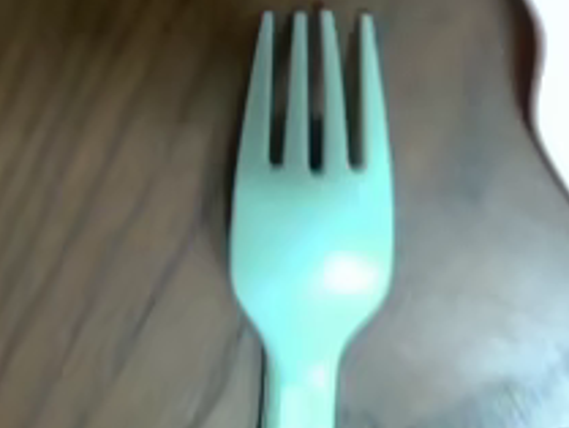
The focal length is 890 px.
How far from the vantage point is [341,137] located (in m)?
0.14

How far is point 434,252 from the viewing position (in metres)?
0.15

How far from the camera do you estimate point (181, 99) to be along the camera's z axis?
0.464 ft

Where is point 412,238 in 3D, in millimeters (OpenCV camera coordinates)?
(21, 4, 151)

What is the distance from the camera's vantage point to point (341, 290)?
0.14m

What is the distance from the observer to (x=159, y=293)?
15.2 cm

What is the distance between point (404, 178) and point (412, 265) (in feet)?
0.05

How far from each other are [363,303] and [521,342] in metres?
0.04

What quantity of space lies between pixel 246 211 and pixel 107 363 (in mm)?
42

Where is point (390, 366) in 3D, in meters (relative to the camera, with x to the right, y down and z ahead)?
(0.018, 0.027, 0.159)

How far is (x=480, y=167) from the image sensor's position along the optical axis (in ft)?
0.48

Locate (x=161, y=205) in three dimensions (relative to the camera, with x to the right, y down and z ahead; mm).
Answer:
(-21, -1, 147)

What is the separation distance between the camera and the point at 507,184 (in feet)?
0.49

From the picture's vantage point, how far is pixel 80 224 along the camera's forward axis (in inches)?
5.81

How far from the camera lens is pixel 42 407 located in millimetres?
158

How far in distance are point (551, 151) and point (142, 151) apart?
0.07 meters

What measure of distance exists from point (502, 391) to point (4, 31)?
105 millimetres

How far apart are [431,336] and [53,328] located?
0.217 feet
